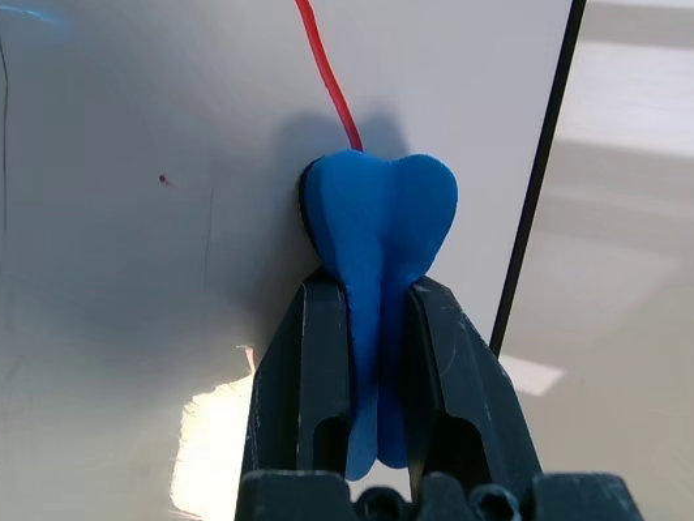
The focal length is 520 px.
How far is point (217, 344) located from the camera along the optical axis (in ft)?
0.415

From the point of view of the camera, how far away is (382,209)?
0.366 ft

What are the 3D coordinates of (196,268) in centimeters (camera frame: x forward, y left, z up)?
(11.7, 3.5, -0.2)

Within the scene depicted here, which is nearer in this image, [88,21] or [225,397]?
[88,21]

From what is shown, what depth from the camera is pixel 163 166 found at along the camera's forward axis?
105 mm

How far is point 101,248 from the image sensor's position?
10.2 centimetres

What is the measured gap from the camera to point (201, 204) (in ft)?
0.371

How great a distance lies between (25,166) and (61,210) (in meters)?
0.010

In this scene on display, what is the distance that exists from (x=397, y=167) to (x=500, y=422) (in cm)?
5.6

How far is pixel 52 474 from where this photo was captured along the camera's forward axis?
0.357ft

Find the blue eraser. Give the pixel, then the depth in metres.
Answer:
(377,231), 0.112 metres

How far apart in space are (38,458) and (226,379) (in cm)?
4.4

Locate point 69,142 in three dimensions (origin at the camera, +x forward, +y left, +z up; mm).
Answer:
(93, 52, 22)

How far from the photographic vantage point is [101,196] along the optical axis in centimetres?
9.9

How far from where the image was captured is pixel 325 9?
0.118 meters

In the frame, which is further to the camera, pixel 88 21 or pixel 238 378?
pixel 238 378

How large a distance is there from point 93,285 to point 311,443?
5.8 cm
